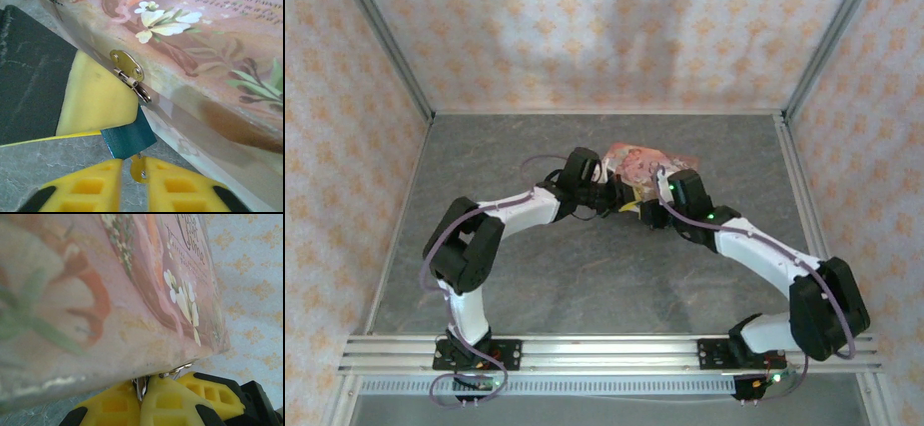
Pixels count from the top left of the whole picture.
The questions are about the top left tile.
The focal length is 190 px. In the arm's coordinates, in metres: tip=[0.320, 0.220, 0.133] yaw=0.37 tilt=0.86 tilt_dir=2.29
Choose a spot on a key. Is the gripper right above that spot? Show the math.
Key: at (138, 168)
Going straight down, the gripper lands at: (135, 166)
Offset right in the image ≈ 0.002 m
Offset up in the image ≈ -0.002 m
Image right, in the arm's axes = (cos(yaw), sin(yaw)) = (cos(0.37), sin(0.37)) = (0.932, 0.362)
Image up, in the arm's axes = (-sin(yaw), cos(yaw)) = (-0.362, 0.932)
Move = offset right × image right + offset up × image up = 0.002 × (0.932, 0.362) + (-0.002) × (-0.362, 0.932) = (0.003, -0.001) m
Target = tip + move = (0.320, 0.220) + (0.003, -0.001) = (0.323, 0.219) m
Length of the move = √(0.003² + (-0.001)²) = 0.003 m
Lined up (within 0.02 m)? 0.003 < 0.02, so yes
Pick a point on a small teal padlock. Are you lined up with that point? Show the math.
Small teal padlock: at (127, 138)
Going straight down, the gripper lands at: (135, 166)
Offset right in the image ≈ -0.001 m
Offset up in the image ≈ 0.013 m
Image right, in the arm's axes = (cos(yaw), sin(yaw)) = (cos(0.37), sin(0.37)) = (0.932, 0.362)
Image up, in the arm's axes = (-sin(yaw), cos(yaw)) = (-0.362, 0.932)
Move = offset right × image right + offset up × image up = -0.001 × (0.932, 0.362) + 0.013 × (-0.362, 0.932) = (-0.006, 0.012) m
Target = tip + move = (0.320, 0.220) + (-0.006, 0.012) = (0.314, 0.232) m
Length of the move = √((-0.006)² + 0.012²) = 0.013 m
Lined up (within 0.02 m)? 0.013 < 0.02, so yes
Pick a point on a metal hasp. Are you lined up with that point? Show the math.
Metal hasp: at (127, 68)
Going straight down, the gripper lands at: (135, 166)
Offset right in the image ≈ 0.004 m
Offset up in the image ≈ 0.046 m
Image right, in the arm's axes = (cos(yaw), sin(yaw)) = (cos(0.37), sin(0.37)) = (0.932, 0.362)
Image up, in the arm's axes = (-sin(yaw), cos(yaw)) = (-0.362, 0.932)
Move = offset right × image right + offset up × image up = 0.004 × (0.932, 0.362) + 0.046 × (-0.362, 0.932) = (-0.013, 0.044) m
Target = tip + move = (0.320, 0.220) + (-0.013, 0.044) = (0.307, 0.264) m
Length of the move = √((-0.013)² + 0.044²) = 0.046 m
Lined up (within 0.02 m)? 0.046 ≥ 0.02, so no
